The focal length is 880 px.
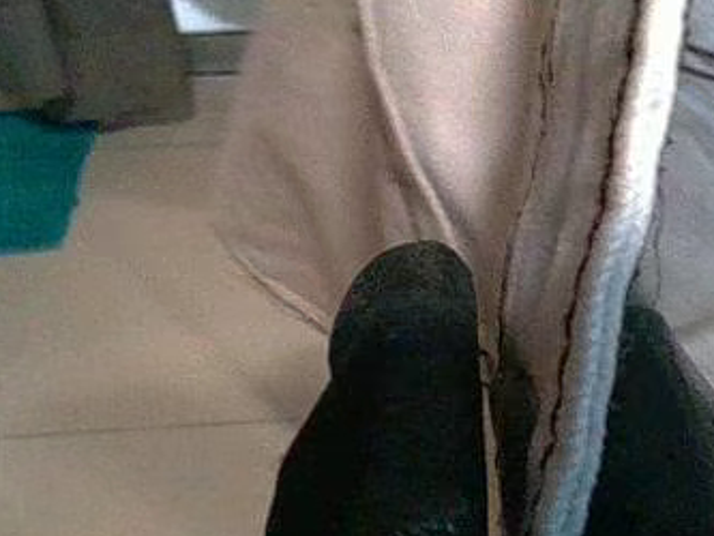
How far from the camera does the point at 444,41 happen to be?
0.119 metres

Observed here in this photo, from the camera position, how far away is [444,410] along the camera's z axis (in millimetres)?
66

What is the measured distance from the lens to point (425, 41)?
0.394 ft

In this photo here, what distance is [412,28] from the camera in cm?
12.1

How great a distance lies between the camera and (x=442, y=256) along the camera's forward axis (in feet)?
0.285
